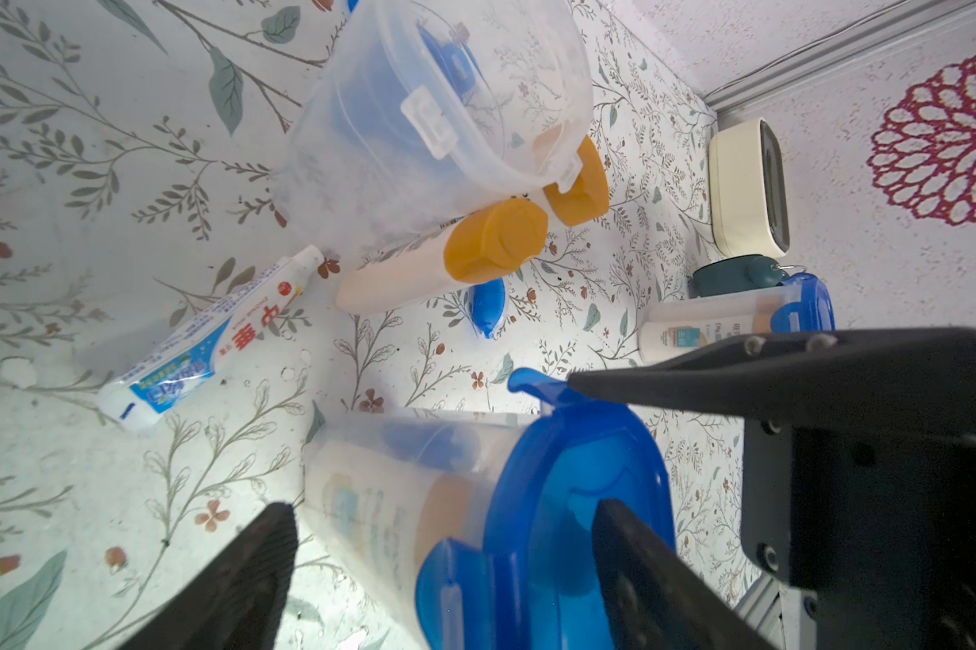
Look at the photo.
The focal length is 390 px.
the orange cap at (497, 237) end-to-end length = 4 cm.
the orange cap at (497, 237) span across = 2 cm.
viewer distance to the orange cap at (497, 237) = 13 cm.
